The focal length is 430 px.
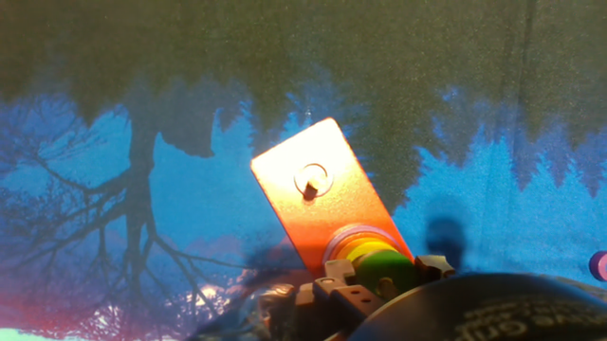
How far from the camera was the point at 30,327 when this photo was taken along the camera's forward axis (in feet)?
0.845

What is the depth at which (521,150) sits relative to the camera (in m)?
0.278

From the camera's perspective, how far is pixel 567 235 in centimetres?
27.7

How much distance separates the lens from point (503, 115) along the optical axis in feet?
0.913

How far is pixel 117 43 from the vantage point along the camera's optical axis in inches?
10.51

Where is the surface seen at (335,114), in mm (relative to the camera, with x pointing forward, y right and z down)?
(273, 16, -38)

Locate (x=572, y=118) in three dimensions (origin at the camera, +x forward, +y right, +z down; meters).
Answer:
(0.281, 0.171, -0.036)

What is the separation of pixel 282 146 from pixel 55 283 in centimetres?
15.9

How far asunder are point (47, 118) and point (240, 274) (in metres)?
0.151

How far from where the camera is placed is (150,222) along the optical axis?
0.263 metres

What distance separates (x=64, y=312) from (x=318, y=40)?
0.748ft

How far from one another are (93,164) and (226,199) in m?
0.083

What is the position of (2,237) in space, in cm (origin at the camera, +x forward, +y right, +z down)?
(25.9, -18.5, 3.9)

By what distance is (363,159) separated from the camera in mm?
273

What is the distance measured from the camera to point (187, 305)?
0.862 feet

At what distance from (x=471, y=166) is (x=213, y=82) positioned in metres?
0.172

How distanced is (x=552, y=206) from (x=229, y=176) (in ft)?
0.679

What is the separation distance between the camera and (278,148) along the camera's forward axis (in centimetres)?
25.9
